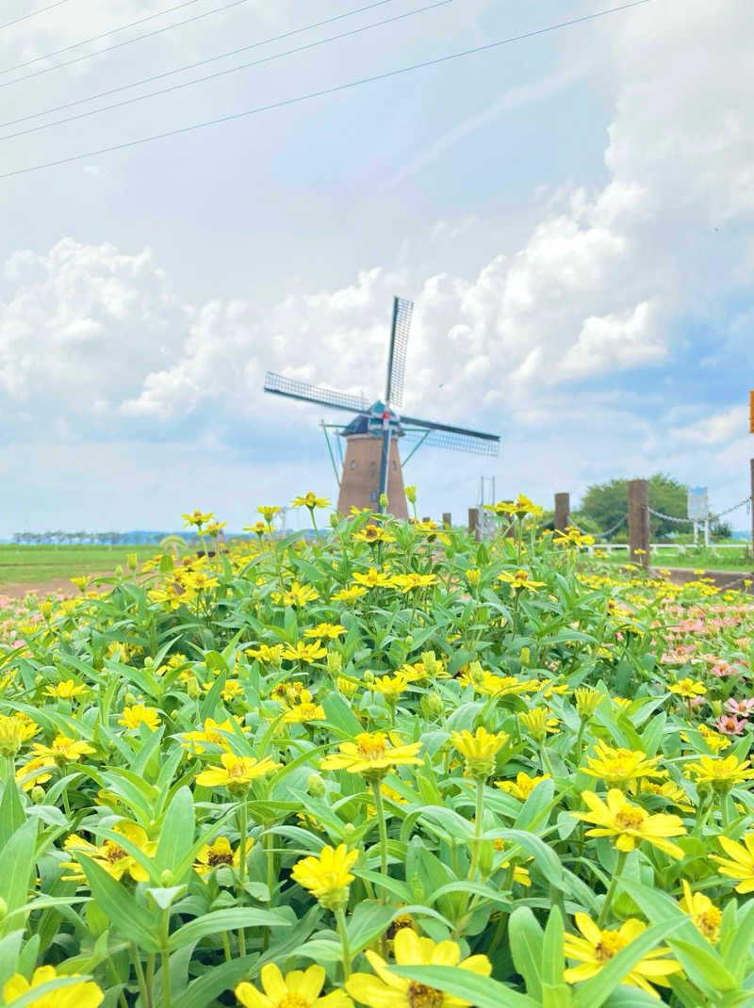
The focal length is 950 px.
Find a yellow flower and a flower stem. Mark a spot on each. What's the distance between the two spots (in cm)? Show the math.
Yellow flower: at (611, 947), depth ≈ 37.4 cm
Flower stem: at (381, 829), depth ≈ 38.9 cm
Offset in the image plane ≈ 10.0 cm
Depth offset = 38.9 - 37.4 = 1.5 cm
Straight-line distance = sqrt(offset in the image plane^2 + depth offset^2) = sqrt(10.0^2 + 1.5^2) = 10.1 cm
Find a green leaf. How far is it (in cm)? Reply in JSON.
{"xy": [226, 923], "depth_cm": 37.7}
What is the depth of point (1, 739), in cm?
42.3
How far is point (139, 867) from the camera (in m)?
0.39
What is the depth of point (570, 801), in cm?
43.5
